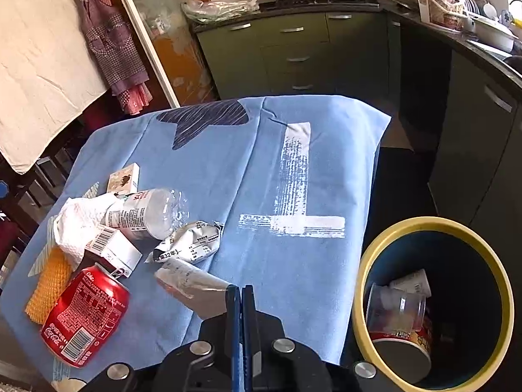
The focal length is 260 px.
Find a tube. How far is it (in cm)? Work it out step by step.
Pixel: (196, 288)
Opposite edges: (184, 305), (201, 269)
Apparent size = sqrt((201 - 184)^2 + (305 - 269)^2) = 40 px
Actual size: about 2.5 cm
Depth = focal length * actual size / apparent size = 260 * 2.5 / 40 = 16.2 cm
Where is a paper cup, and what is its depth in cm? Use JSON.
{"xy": [406, 349], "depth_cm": 28.5}
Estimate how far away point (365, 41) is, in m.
1.154
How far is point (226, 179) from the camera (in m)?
0.352
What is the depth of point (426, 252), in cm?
30.0
